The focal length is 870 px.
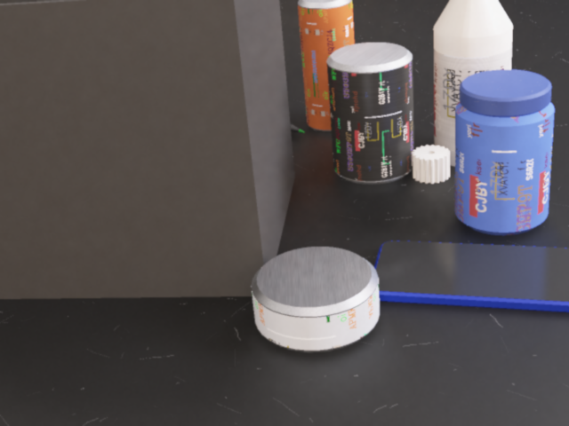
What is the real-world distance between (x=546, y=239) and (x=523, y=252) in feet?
0.13

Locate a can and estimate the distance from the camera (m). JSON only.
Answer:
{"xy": [317, 44], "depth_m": 0.846}

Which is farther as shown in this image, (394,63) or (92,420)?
(394,63)

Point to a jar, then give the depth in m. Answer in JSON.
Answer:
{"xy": [503, 151], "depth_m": 0.639}

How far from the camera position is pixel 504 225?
0.67 m

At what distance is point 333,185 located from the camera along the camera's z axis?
2.562 ft

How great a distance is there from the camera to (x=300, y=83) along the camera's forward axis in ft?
3.39

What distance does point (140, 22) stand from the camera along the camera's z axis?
21.41 inches

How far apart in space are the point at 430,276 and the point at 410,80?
206mm

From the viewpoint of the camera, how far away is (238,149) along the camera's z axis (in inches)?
22.72

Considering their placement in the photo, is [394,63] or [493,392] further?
[394,63]

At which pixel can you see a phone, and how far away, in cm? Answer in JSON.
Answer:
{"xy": [489, 276], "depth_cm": 61.2}

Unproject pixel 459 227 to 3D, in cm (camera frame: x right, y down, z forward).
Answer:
(13.9, 1.2, 69.4)

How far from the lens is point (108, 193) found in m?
0.60

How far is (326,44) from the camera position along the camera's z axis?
0.84 m

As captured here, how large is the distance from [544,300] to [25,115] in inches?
14.47

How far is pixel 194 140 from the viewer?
22.75 inches

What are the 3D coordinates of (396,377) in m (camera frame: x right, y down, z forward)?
(0.069, 0.101, 0.535)

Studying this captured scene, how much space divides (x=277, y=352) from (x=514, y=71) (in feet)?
0.95
